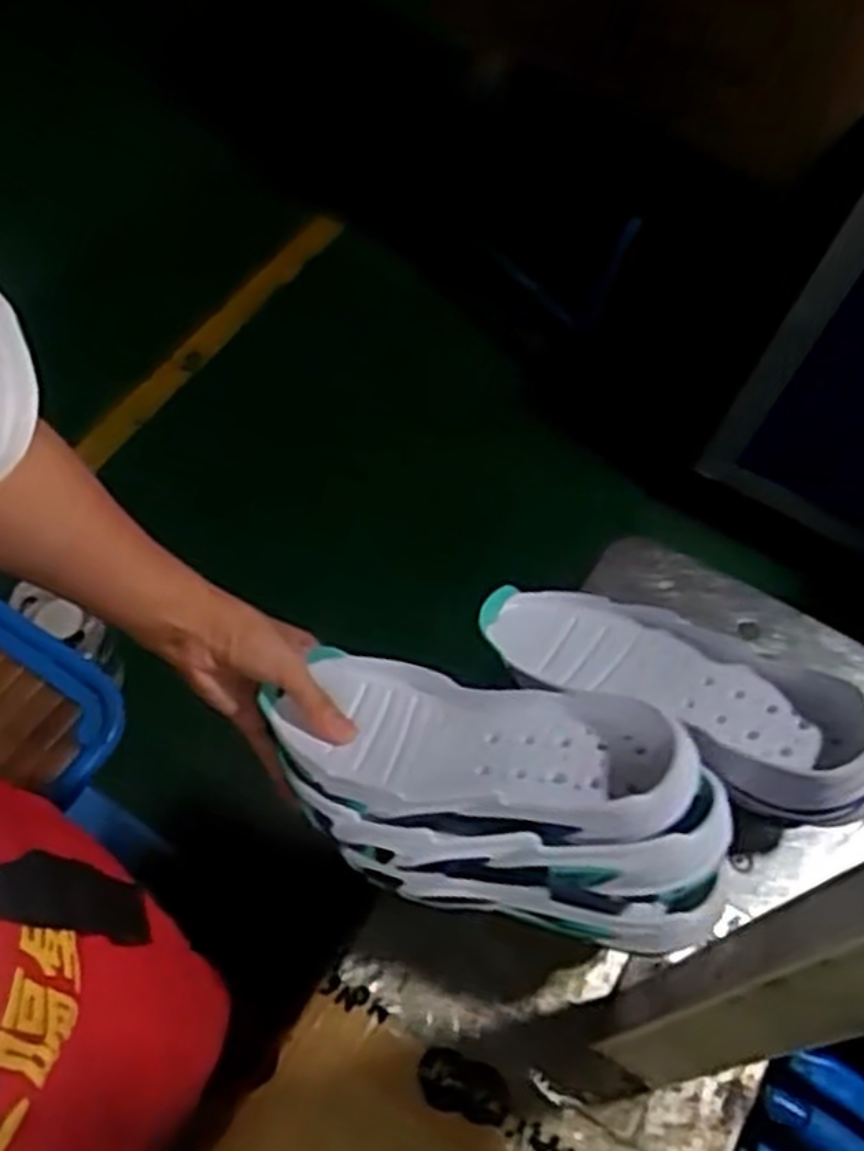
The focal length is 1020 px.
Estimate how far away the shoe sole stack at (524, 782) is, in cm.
57.5
